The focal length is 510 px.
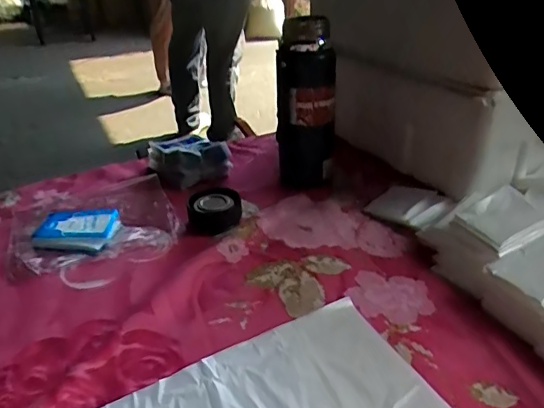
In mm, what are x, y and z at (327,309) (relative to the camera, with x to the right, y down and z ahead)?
(54, 103, 494)

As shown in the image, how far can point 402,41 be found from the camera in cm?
61.8

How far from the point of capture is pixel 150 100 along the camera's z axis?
2016 millimetres

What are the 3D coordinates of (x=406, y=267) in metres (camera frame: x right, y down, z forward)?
(0.148, 0.070, 0.557)

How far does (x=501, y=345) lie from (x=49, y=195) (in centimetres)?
58.0

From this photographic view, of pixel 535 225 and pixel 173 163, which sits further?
pixel 173 163

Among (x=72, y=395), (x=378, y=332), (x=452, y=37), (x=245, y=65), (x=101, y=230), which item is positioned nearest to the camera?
(x=72, y=395)

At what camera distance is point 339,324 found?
47.6 centimetres

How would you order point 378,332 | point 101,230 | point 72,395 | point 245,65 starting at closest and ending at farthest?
point 72,395
point 378,332
point 101,230
point 245,65

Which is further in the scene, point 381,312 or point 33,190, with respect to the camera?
point 33,190

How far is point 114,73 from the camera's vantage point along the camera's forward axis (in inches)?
67.23

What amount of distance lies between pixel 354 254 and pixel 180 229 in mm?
209

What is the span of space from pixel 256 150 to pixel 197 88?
117.8 centimetres

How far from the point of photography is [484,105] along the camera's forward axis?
56.1 cm

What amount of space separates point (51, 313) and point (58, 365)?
0.230 ft

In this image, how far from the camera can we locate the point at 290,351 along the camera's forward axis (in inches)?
17.80

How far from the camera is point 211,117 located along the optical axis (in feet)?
6.712

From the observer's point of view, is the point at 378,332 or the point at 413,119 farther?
the point at 413,119

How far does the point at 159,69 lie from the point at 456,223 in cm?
159.4

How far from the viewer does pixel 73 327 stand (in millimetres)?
498

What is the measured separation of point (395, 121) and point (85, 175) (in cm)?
46.1

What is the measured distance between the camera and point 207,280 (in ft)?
1.770

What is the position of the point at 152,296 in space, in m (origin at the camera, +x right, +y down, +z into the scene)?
(-0.120, 0.094, 0.515)
